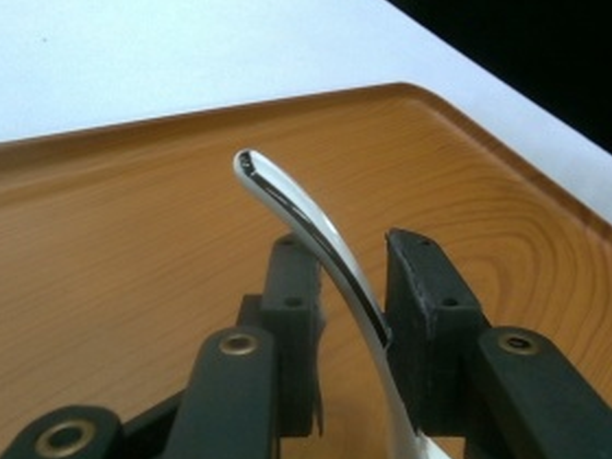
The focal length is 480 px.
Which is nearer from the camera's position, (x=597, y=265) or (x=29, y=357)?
(x=29, y=357)

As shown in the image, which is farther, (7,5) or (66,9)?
(66,9)

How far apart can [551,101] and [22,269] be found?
114.7cm

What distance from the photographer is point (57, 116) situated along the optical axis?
0.664 ft

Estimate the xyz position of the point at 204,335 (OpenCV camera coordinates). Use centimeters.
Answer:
(-3.2, 3.4, 15.1)

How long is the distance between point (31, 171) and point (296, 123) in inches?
5.67

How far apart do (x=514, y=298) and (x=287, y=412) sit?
0.626 feet

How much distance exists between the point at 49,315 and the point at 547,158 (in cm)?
40.6

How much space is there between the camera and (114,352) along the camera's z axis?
135 millimetres

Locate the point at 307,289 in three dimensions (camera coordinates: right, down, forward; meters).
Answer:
(0.000, 0.010, 0.081)

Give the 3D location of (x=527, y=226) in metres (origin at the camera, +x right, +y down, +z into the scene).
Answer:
(0.139, -0.002, 0.296)

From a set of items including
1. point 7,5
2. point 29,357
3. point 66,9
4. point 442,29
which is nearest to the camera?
point 29,357

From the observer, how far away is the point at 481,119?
416 mm

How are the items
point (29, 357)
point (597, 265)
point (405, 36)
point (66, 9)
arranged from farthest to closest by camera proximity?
point (405, 36), point (597, 265), point (66, 9), point (29, 357)

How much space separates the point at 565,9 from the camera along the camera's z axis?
3.261 feet

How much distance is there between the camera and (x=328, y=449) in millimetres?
140

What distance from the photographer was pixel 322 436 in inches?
5.58

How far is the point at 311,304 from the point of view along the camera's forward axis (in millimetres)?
77

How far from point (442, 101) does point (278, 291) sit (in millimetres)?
325

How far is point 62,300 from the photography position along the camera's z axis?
0.14 metres

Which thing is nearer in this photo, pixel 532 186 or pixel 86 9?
pixel 86 9

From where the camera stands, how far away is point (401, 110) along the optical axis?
348 millimetres

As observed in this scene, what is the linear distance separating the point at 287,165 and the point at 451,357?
174 mm
